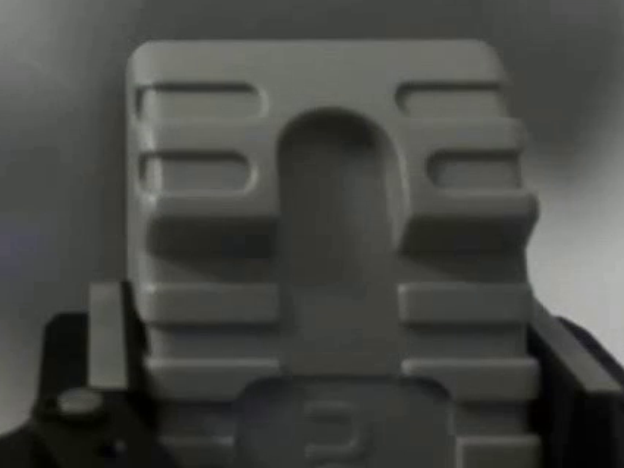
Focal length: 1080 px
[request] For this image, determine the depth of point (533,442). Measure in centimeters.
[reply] 15.4
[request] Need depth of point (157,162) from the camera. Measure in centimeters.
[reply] 14.3
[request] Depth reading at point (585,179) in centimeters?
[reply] 21.9
